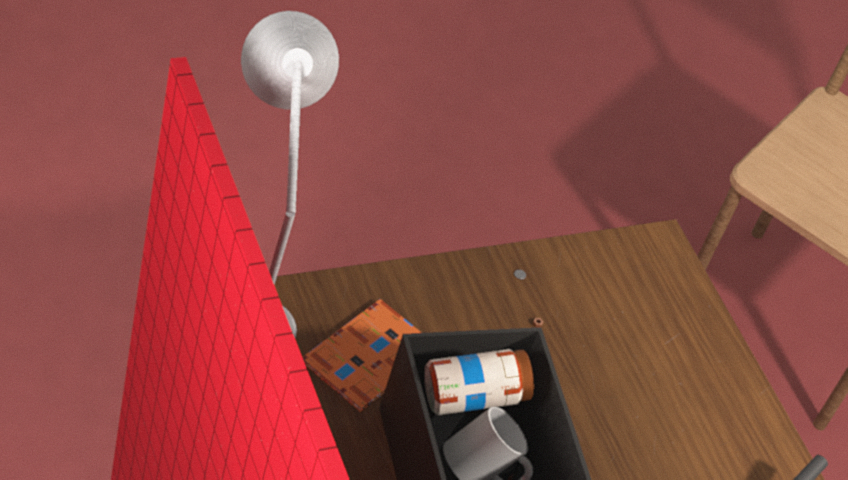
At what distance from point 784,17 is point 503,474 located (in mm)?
2561

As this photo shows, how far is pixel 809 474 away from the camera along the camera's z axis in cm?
254.3

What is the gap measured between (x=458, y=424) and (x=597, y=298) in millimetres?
382

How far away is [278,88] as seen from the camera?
2431 millimetres

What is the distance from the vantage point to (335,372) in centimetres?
256.4

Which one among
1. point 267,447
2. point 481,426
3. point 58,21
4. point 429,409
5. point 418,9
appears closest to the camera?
point 267,447

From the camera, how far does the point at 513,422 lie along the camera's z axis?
244.2 centimetres

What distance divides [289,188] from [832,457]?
183.0 centimetres

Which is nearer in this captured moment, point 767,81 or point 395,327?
point 395,327

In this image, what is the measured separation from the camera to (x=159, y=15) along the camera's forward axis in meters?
4.22

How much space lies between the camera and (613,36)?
14.824 feet

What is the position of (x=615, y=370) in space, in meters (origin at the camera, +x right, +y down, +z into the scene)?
(0.286, 0.195, 2.688)

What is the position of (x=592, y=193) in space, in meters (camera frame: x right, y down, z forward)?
(0.386, -0.107, 4.127)

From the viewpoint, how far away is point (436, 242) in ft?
12.87

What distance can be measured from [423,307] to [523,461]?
36.3 centimetres

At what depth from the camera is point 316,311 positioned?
8.674 feet
